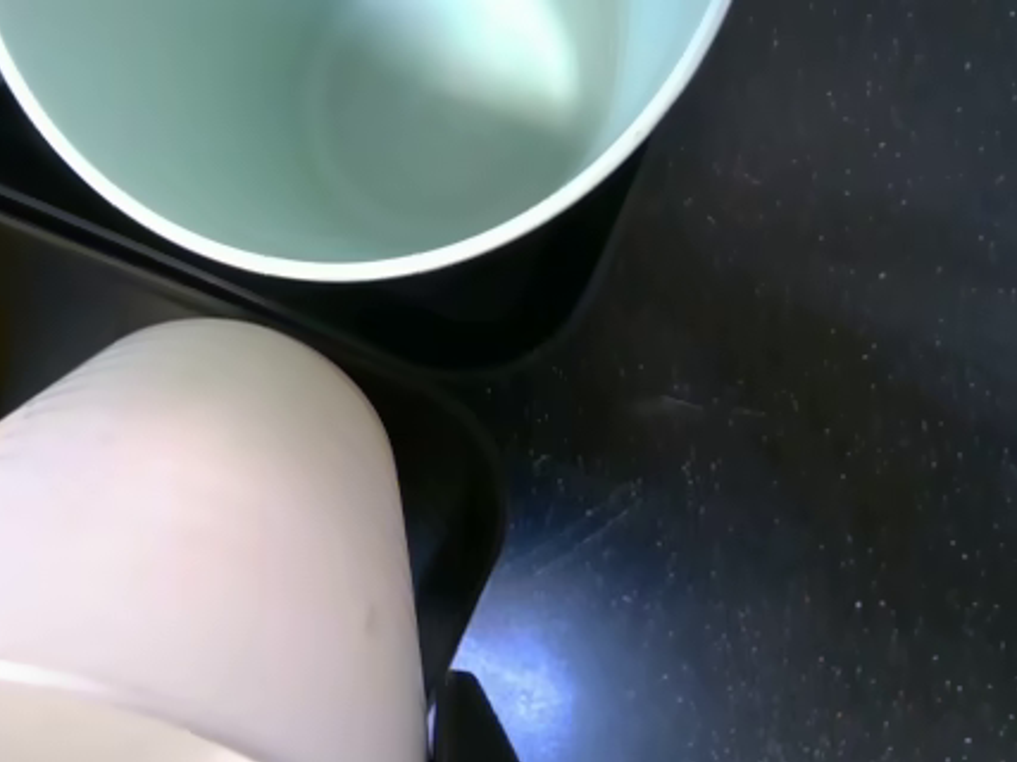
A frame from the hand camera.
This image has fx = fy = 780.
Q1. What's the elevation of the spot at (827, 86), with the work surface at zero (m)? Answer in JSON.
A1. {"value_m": 0.000}

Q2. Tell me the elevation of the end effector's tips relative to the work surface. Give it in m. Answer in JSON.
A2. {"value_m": 0.064}

